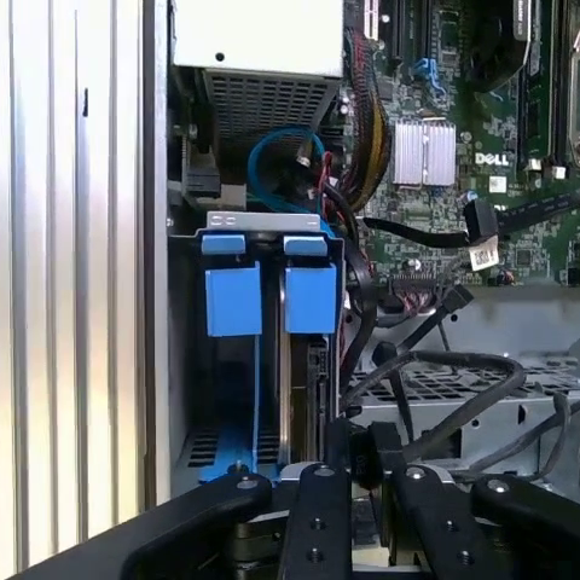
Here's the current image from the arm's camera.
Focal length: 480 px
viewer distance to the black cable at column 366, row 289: 23 centimetres
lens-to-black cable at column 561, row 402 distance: 23 centimetres
